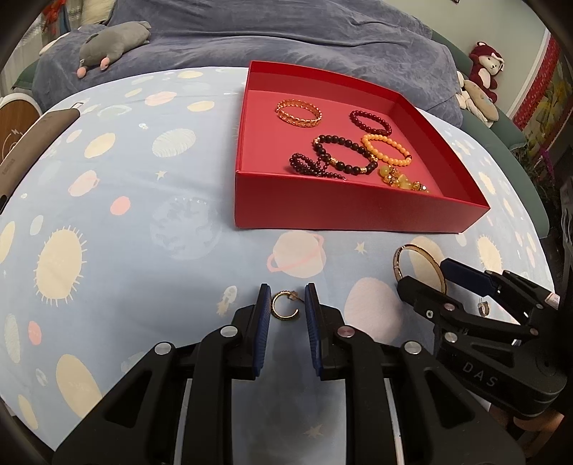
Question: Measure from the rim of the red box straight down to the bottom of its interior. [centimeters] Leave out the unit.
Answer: 5.0

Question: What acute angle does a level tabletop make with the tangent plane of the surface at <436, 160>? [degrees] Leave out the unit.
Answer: 88

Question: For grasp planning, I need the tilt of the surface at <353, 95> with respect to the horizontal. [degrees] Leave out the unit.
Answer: 85

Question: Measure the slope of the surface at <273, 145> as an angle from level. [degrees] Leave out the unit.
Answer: 2

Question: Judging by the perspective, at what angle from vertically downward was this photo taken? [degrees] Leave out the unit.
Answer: 33

